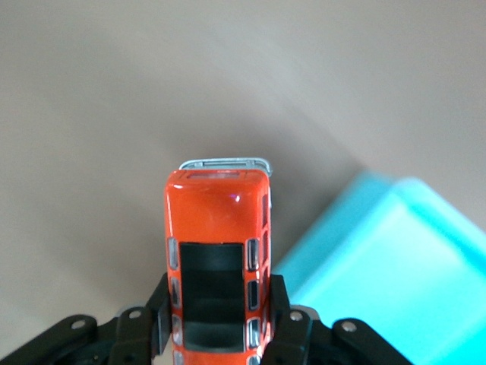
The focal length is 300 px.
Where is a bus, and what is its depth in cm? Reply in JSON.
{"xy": [218, 203], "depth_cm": 11.8}
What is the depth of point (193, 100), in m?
0.303
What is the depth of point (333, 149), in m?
0.305
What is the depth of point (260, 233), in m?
0.123
